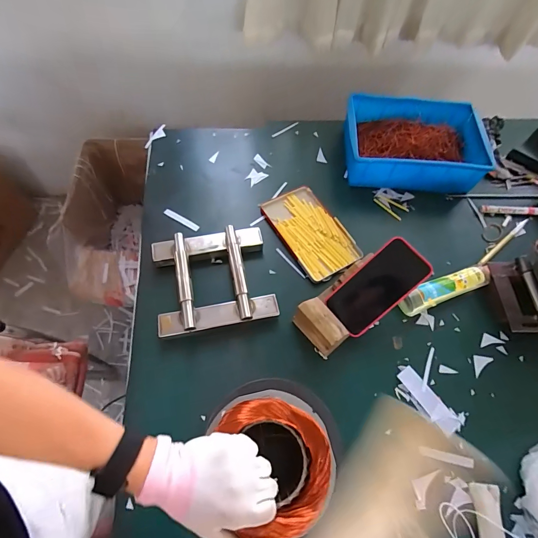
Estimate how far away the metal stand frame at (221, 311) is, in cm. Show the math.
Endpoints: (157, 321), (276, 298)
Real size ~ 21.0 cm
Size in the image = sqrt((276 - 157)**2 + (321 - 298)**2) = 121 px
Focal length ~ 340 px
Distance from the camera = focal length * real size / size in the image = 340 * 21.0 / 121 = 59.0 cm
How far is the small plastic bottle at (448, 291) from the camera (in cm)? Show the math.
Endpoints: (399, 308), (488, 269)
Real size ~ 17.5 cm
Size in the image = sqrt((488 - 399)**2 + (308 - 269)**2) = 97 px
Distance from the camera = focal length * real size / size in the image = 340 * 17.5 / 97 = 61.3 cm
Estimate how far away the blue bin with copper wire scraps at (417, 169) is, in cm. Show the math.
Endpoints: (343, 141), (493, 152)
Real size ~ 32.8 cm
Size in the image = sqrt((493 - 343)**2 + (152 - 141)**2) = 150 px
Distance from the camera = focal length * real size / size in the image = 340 * 32.8 / 150 = 74.3 cm
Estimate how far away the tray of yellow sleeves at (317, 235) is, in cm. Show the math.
Endpoints: (284, 193), (341, 271)
Real size ~ 18.9 cm
Size in the image = sqrt((341 - 284)**2 + (271 - 193)**2) = 97 px
Distance from the camera = focal length * real size / size in the image = 340 * 18.9 / 97 = 66.2 cm
